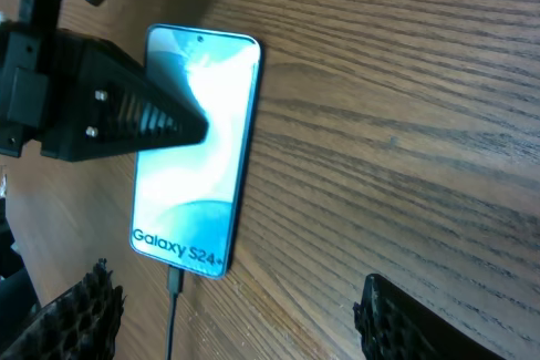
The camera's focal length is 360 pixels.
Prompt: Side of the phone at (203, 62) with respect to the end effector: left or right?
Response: Left.

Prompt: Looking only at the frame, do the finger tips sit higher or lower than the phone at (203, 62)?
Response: Lower.

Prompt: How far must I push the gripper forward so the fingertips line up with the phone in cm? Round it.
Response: About 16 cm.

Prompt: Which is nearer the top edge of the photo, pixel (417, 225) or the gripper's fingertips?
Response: Pixel (417, 225).

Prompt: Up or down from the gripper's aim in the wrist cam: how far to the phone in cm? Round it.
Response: Up 3 cm.

